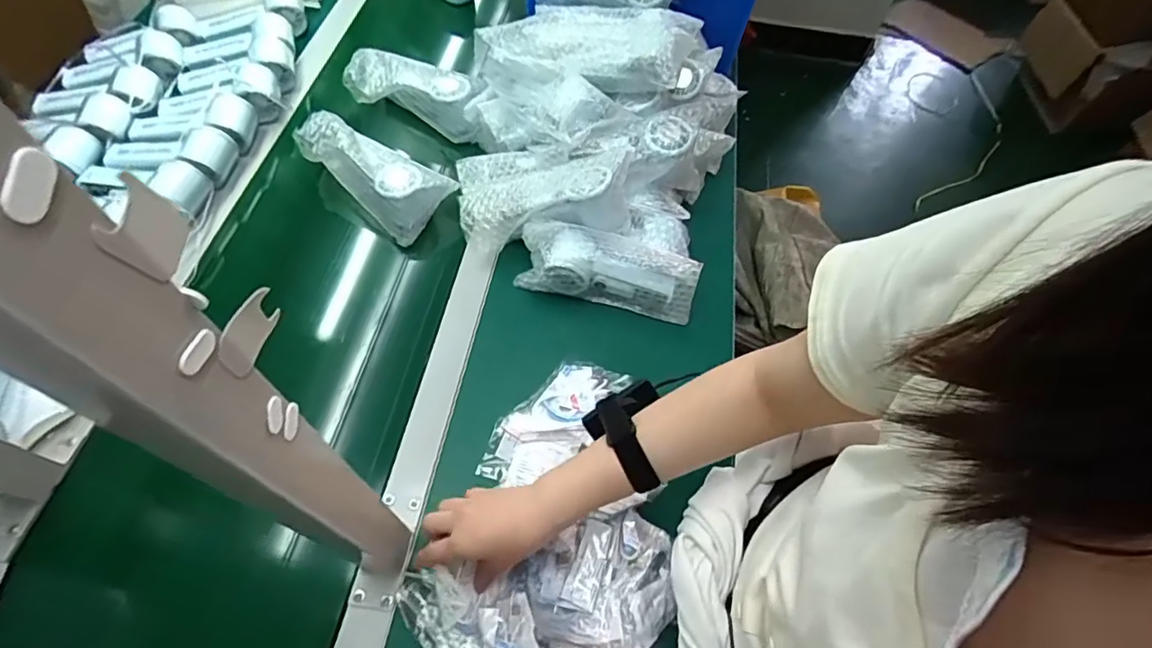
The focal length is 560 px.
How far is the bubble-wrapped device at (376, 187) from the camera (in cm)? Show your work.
Edge pixels: (308, 117), (431, 217)
Physical size ≈ 20.2 cm
Apparent size = √((431 - 308)² + (217 - 117)²) = 159 px
Depth = focal length · physical size / apparent size = 560 · 20.2 / 159 = 71.1 cm
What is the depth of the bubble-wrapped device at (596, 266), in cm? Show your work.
Edge pixels: (521, 238), (698, 279)
Physical size ≈ 21.3 cm
Apparent size = √((698 - 521)² + (279 - 238)²) = 182 px
Depth = focal length · physical size / apparent size = 560 · 21.3 / 182 = 65.5 cm
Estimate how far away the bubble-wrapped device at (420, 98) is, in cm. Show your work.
Edge pixels: (343, 71), (476, 127)
Physical size ≈ 20.7 cm
Apparent size = √((476 - 343)² + (127 - 71)²) = 144 px
Depth = focal length · physical size / apparent size = 560 · 20.7 / 144 = 80.5 cm
